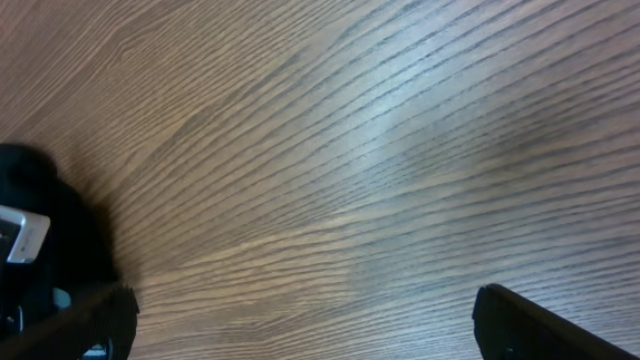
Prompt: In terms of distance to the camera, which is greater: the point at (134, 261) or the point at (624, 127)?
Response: Between the point at (134, 261) and the point at (624, 127), the one lying at greater depth is the point at (134, 261).

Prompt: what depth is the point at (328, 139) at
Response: Looking through the camera, the point at (328, 139) is about 26.8 cm away.

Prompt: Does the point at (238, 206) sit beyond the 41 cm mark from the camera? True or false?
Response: false

